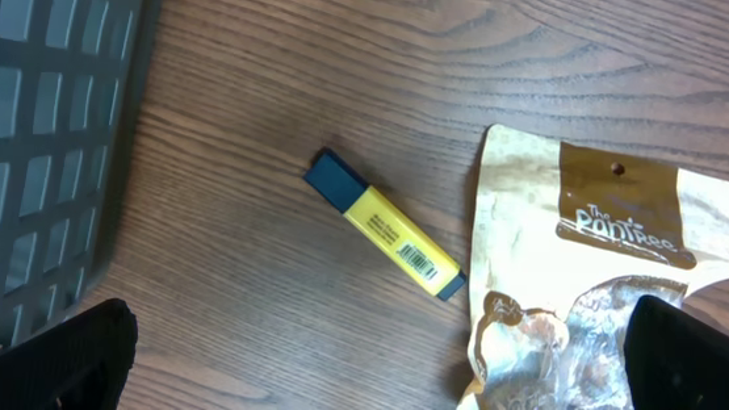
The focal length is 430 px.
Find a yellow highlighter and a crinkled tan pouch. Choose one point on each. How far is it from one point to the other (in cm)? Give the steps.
Yellow highlighter: pixel (384, 243), depth ~ 25.6 cm
Crinkled tan pouch: pixel (610, 252), depth ~ 22.4 cm
Difference across the image ~ 11.8 cm
Depth difference = 25.6 - 22.4 = 3.2 cm
Total distance = sqrt(difference across the image**2 + depth difference**2) = sqrt(11.8**2 + 3.2**2) = 12.2 cm
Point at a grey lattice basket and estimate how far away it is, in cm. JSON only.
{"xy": [19, 134], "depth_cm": 16.3}
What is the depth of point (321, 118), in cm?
26.5
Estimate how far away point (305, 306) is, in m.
0.283
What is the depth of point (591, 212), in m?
0.229
